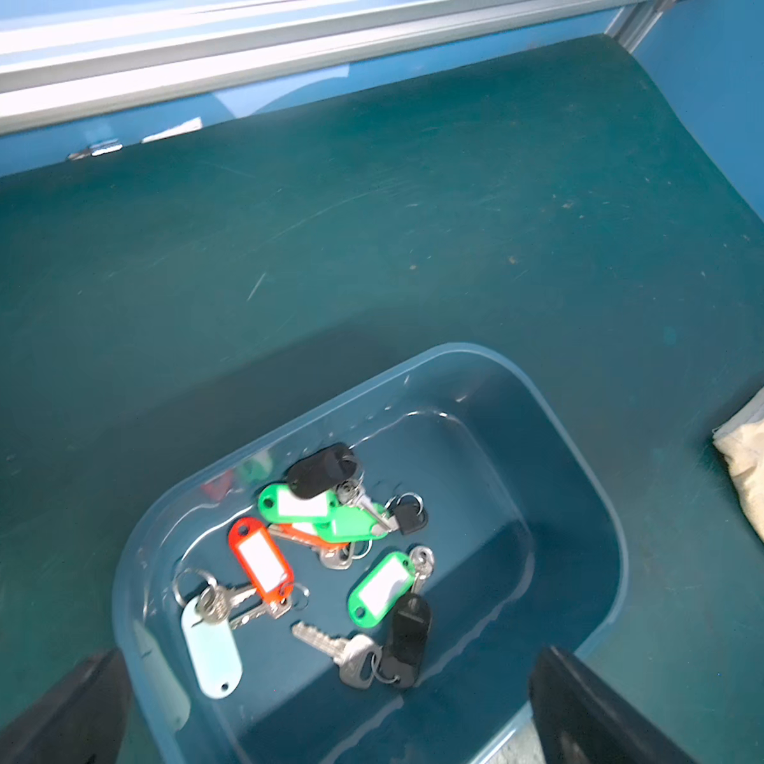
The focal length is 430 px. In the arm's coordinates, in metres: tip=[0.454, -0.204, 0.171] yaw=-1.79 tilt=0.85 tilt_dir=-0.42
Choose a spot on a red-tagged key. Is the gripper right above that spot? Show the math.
Red-tagged key: pixel (250, 542)
Spot straight below the gripper: (271, 600)
Error right in the image ≈ -0.012 m
Error up in the image ≈ 0.028 m
Image right, in the arm's axes = (cos(yaw), sin(yaw)) = (cos(-1.79), sin(-1.79)) = (-0.217, -0.976)
Image up, in the arm's axes = (-sin(yaw), cos(yaw)) = (0.976, -0.217)
Move = error right × image right + error up × image up = -0.012 × (-0.217, -0.976) + 0.028 × (0.976, -0.217) = (0.030, 0.006) m
New position = tip + move = (0.454, -0.204) + (0.030, 0.006) = (0.484, -0.198) m
Length of the move = √(0.030² + 0.006²) = 0.031 m
Lined up (within 0.02 m)? 0.031 ≥ 0.02, so no
